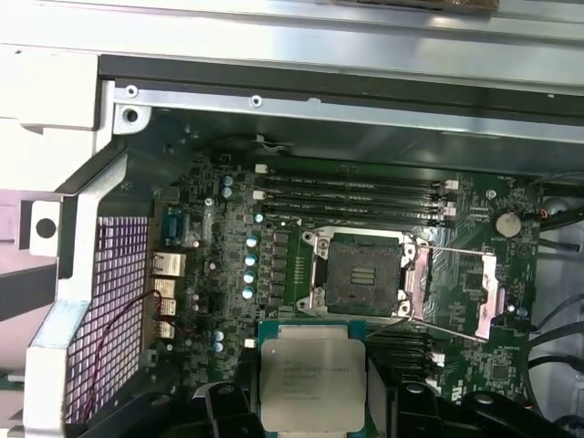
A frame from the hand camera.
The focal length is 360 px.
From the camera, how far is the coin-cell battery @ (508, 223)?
approximately 29.0 centimetres
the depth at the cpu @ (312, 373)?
approximately 14.8 centimetres
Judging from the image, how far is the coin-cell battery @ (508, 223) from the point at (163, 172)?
approximately 26.4 centimetres
